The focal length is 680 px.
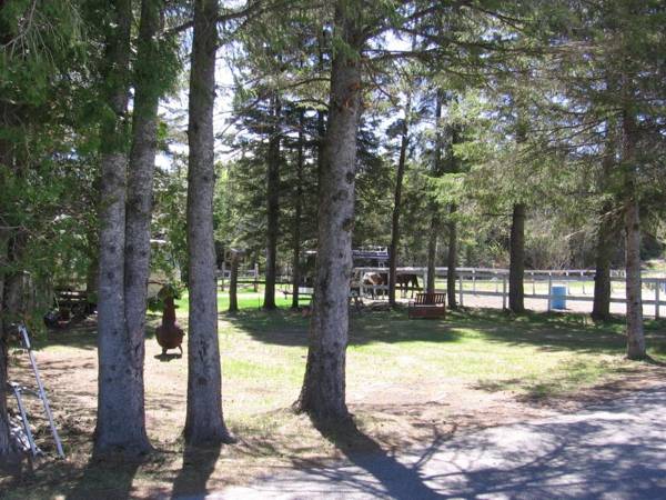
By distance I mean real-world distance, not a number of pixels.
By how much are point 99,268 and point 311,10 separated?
364 centimetres

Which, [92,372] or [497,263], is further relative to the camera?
[497,263]

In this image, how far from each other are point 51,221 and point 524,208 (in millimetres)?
20359

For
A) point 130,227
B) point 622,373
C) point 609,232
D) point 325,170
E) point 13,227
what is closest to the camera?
point 13,227

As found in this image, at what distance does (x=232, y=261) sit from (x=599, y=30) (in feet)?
65.1

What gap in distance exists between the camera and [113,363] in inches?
258

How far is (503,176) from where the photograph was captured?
1469cm

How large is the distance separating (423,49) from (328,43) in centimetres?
169

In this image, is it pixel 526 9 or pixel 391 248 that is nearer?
pixel 526 9

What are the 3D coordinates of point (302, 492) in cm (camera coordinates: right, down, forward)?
(-25, 198, 551)

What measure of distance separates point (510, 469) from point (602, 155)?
31.3 feet

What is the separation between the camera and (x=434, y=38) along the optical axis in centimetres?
837

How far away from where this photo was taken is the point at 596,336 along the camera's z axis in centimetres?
1827

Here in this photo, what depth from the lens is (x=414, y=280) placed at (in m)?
35.5

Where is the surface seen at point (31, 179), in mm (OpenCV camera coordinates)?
(-2606, -610, 5840)

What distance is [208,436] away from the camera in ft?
23.5

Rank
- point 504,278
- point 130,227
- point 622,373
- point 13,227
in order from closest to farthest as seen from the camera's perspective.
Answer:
point 13,227, point 130,227, point 622,373, point 504,278

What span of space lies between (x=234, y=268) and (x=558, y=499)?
22.4 metres

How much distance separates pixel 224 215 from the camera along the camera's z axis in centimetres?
3531

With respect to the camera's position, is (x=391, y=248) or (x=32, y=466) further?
(x=391, y=248)

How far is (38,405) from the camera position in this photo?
9.20 metres

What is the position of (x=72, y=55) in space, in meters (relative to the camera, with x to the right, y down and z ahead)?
(-2.24, -1.68, 5.82)

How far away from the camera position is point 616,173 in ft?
39.6
